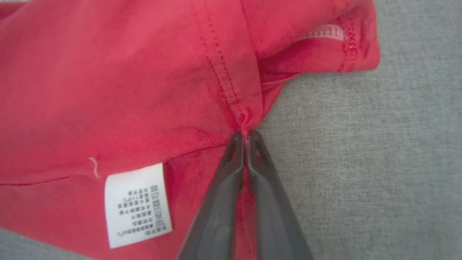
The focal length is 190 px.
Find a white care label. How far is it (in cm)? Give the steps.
Position in the image: (137, 204)
Endpoints: (130, 171), (141, 241)
Size in the image = sqrt((141 - 130)^2 + (241 - 171)^2) = 71 px
Real size: about 3.4 cm
Depth = focal length * real size / size in the image = 190 * 3.4 / 71 = 9.1 cm
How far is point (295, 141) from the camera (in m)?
0.102
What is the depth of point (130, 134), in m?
0.100
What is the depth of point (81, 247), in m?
0.105
